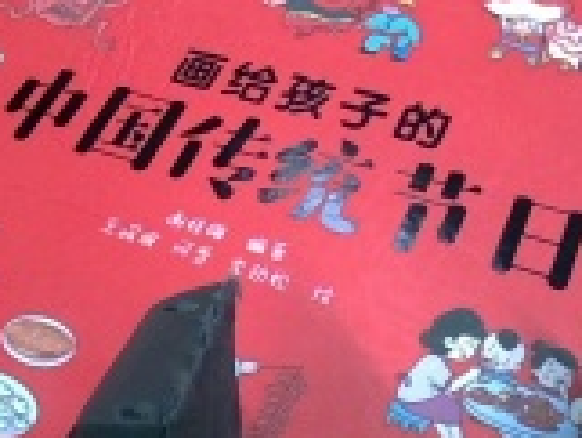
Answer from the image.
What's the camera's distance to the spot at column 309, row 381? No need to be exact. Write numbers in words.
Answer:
eleven centimetres
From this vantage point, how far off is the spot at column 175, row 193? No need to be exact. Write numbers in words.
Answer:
fourteen centimetres
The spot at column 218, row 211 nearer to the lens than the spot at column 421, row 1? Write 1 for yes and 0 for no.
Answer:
1
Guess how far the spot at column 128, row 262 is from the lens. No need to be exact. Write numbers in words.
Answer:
thirteen centimetres
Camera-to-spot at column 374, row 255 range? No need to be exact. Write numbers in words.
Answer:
thirteen centimetres
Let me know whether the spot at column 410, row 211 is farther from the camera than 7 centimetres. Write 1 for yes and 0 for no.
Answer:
1
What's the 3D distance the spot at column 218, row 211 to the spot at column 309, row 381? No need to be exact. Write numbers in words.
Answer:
four centimetres
